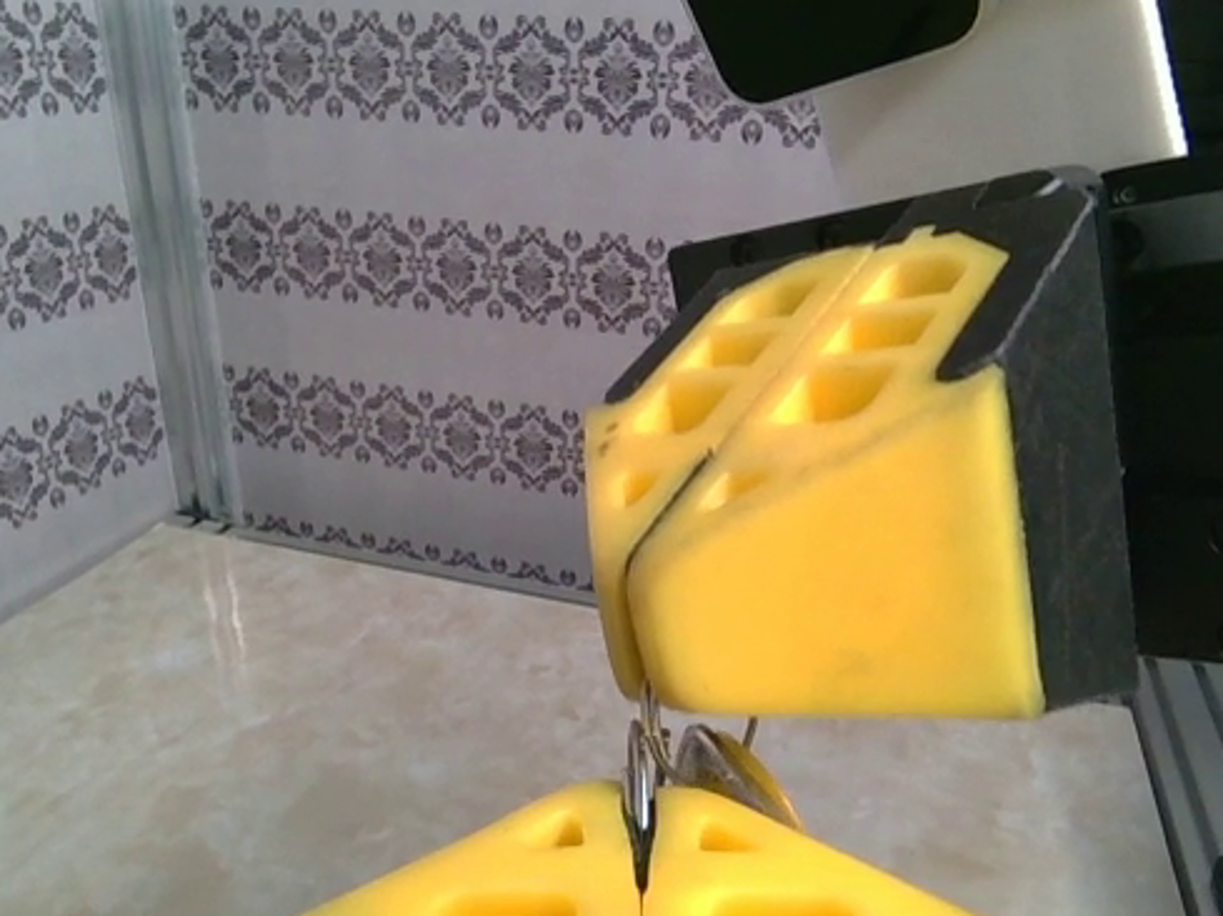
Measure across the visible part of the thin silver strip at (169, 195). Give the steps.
True span ≈ 4.8 cm
Edge pixels: (130, 201), (196, 191)
Span in the image = √((196 - 130)² + (201 - 191)²) = 67 px
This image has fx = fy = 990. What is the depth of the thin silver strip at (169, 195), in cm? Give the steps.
Distance from the camera = focal length · true span / span in the image = 990 · 4.8 / 67 = 70.9 cm
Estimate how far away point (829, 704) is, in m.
0.09
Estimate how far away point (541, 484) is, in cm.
76.4
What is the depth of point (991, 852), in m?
0.48
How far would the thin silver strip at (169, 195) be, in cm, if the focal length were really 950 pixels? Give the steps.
Distance from the camera = focal length · true span / span in the image = 950 · 4.8 / 67 = 68.1 cm
